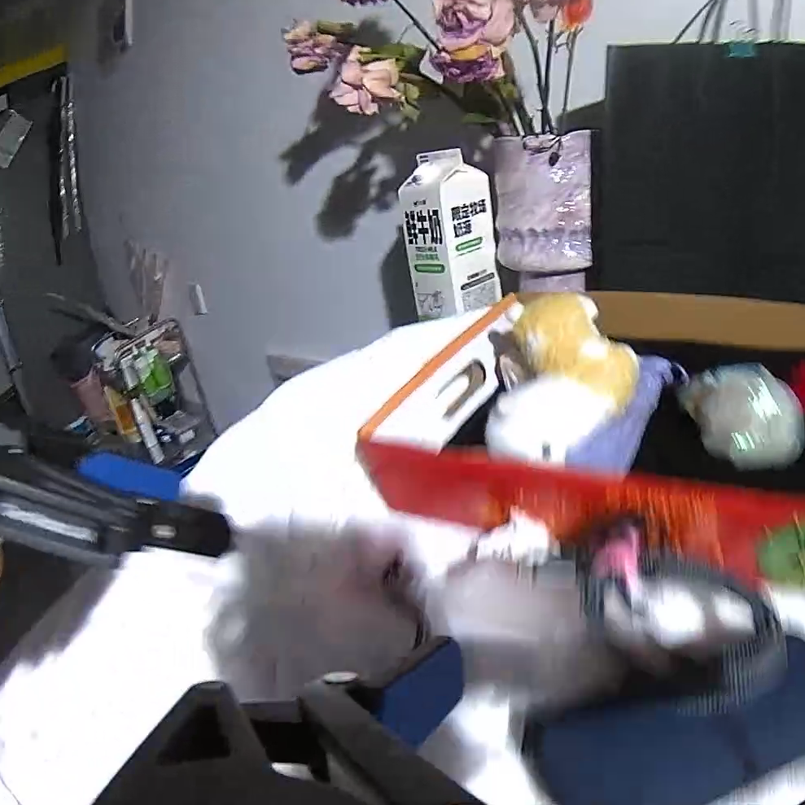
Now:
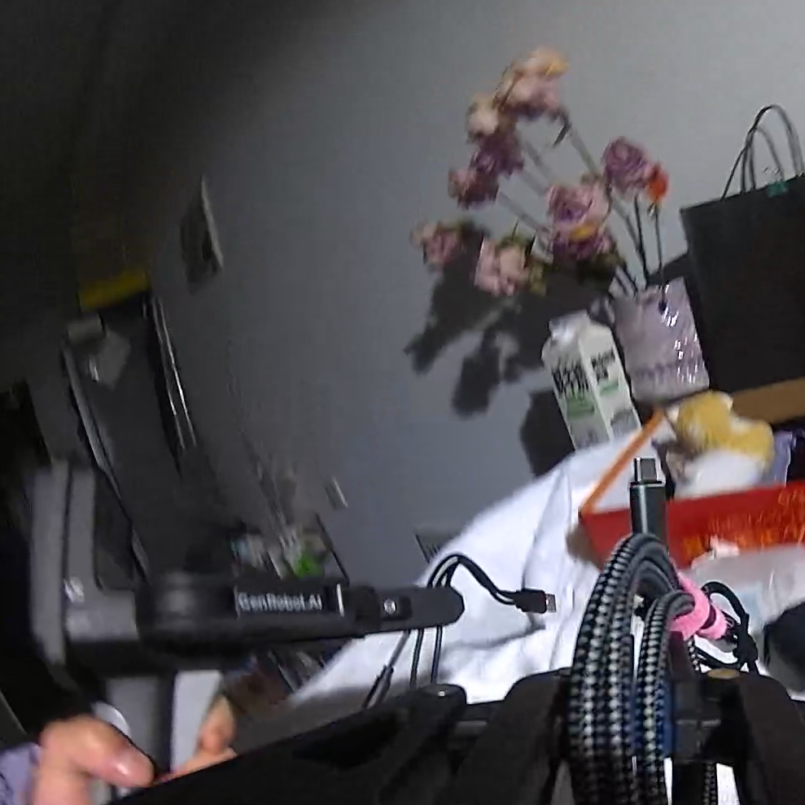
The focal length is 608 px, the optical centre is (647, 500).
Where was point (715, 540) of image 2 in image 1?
[516, 512]
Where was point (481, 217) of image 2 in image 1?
[386, 18]
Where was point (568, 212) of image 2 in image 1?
[459, 24]
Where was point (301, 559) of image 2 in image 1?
[153, 370]
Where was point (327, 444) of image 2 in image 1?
[194, 247]
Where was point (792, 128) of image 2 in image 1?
out of view
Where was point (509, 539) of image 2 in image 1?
[298, 432]
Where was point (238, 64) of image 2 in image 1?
out of view
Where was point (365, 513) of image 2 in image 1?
[222, 325]
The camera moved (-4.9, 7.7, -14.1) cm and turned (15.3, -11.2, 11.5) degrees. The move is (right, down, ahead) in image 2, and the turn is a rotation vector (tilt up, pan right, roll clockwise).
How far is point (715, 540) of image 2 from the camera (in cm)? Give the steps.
Same point in image 1: (516, 512)
Lens distortion: small
Corrected for the turn = (516, 512) rotated by (-15.3, 11.2, -11.5) degrees = (655, 692)
Parallax in y = 692 - 540 = 152 px
Pixels from centre = 692 - 500 = 192 px
Depth = (focal length * move down - pixels from centre * move ahead) / parallax = (608 * 7.7 - 192 * (-14.1)) / 152 = (4681.6 - (-2707.2)) / 152 = 7388.8 / 152 = 48.6 cm
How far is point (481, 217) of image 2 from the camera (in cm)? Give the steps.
Same point in image 1: (386, 18)
Lens distortion: too large to triangulate
Depth by eye ≈ 93.3 cm
